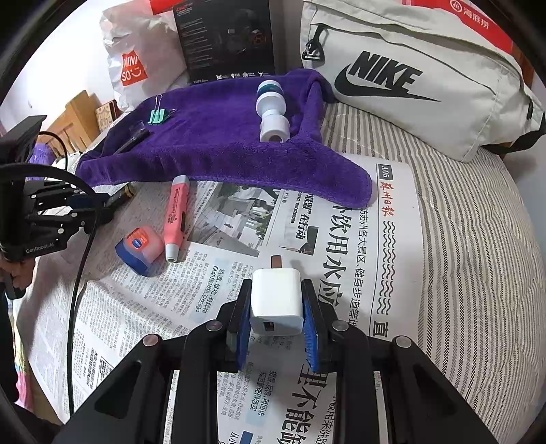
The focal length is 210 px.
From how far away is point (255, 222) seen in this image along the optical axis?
6.19 inches

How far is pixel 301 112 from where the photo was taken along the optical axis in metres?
0.236

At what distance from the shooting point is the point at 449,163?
18.7 centimetres

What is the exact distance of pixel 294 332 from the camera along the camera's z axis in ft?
0.331

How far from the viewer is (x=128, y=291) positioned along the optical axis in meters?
0.127

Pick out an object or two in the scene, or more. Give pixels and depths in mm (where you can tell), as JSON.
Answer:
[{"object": "white USB charger plug", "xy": [277, 297], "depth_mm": 98}, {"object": "newspaper", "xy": [340, 245], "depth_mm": 138}, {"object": "striped bed", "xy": [461, 221]}, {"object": "orange-lidded jar", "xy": [142, 245], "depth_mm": 131}, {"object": "pink highlighter", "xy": [176, 214], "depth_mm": 154}]

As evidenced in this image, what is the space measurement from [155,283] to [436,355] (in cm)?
20.2

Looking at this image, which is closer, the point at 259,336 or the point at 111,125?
the point at 259,336

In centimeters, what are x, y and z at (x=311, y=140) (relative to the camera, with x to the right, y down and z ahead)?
(2.5, -6.6, 14.0)

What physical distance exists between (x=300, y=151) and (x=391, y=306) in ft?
0.398

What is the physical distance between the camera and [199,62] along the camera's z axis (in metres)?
0.324

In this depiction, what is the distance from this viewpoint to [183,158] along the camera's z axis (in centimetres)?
16.7

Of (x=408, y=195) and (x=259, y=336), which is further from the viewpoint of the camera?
(x=408, y=195)

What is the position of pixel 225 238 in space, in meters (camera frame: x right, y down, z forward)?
(-0.038, 0.005, 0.151)

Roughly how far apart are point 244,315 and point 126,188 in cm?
19.9

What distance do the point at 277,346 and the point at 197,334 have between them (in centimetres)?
5.1

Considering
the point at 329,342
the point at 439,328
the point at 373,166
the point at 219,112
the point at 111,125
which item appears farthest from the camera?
the point at 111,125

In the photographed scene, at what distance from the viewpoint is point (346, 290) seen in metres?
0.121
